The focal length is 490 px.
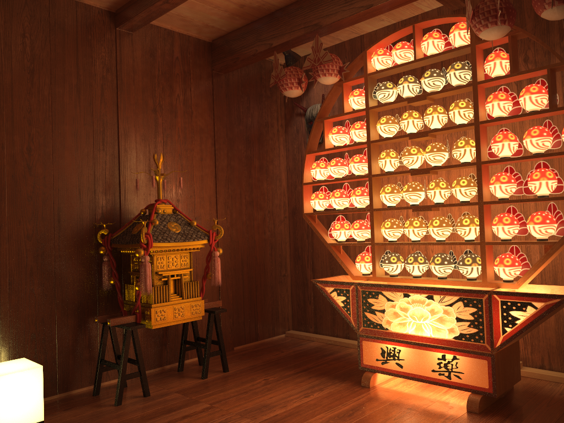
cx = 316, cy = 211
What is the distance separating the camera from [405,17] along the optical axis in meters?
3.68

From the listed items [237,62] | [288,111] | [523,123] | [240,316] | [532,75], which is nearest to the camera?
[532,75]

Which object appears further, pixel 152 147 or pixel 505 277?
pixel 152 147

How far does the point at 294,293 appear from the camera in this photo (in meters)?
4.50

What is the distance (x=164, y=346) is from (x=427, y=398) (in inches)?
75.0

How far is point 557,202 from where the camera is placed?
9.80ft

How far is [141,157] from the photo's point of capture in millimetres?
3475

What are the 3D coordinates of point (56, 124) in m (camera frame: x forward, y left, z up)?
(3.06, 1.63, 0.54)

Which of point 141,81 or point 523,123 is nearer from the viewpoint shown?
point 523,123

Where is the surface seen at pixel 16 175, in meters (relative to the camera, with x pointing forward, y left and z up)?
(2.88, 1.77, 0.21)

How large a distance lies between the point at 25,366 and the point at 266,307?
2.07 meters

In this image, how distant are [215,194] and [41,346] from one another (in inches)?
63.9

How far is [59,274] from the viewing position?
9.93 ft

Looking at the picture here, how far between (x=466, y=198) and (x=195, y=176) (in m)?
2.09

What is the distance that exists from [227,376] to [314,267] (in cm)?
136

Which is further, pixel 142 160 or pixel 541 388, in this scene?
pixel 142 160

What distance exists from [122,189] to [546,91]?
8.82ft

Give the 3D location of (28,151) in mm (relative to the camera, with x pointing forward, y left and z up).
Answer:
(2933, 1730, 363)

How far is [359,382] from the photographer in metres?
3.04

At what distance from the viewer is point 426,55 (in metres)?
3.01

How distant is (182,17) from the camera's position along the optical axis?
3523 mm

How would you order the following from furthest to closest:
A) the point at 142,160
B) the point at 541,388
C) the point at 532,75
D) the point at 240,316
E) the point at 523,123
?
the point at 240,316 > the point at 142,160 > the point at 523,123 > the point at 541,388 > the point at 532,75

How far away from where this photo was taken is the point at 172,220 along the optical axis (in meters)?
3.14
